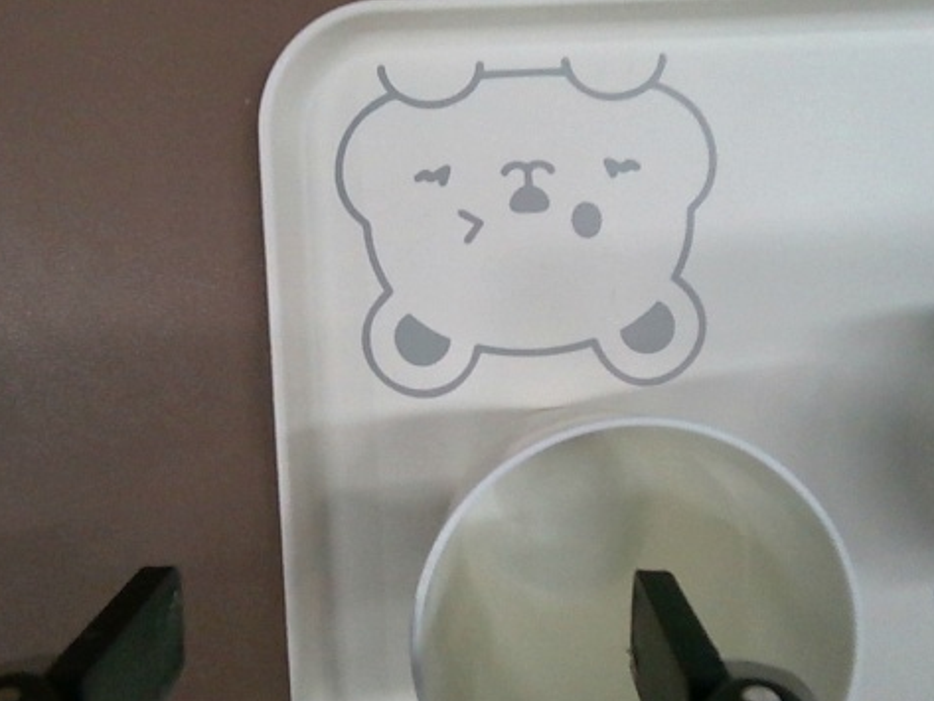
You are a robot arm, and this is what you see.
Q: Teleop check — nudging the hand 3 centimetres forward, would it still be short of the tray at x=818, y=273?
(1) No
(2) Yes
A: 2
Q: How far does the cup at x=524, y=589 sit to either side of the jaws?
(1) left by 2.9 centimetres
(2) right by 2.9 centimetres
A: 2
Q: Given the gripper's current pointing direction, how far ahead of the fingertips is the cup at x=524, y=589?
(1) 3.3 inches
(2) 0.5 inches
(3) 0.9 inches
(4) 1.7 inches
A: 4
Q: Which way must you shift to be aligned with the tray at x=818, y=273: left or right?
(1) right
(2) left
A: 1
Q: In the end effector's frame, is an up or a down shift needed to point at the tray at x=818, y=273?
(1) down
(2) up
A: 2
